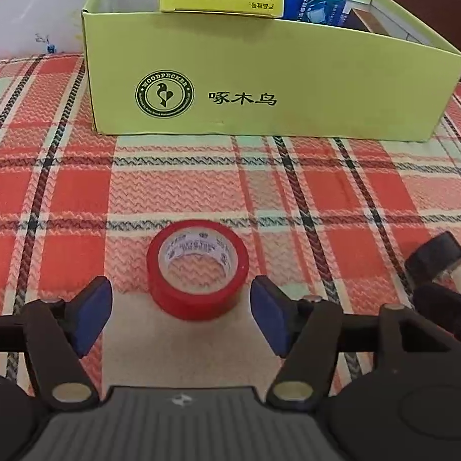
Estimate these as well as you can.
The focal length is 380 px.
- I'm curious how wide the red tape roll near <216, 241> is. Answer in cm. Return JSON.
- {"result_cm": 4.4}
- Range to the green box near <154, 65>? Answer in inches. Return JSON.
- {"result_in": 8.4}
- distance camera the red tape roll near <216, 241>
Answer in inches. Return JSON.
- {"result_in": 7.0}
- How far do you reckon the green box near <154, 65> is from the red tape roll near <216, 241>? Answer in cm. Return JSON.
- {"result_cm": 11.0}
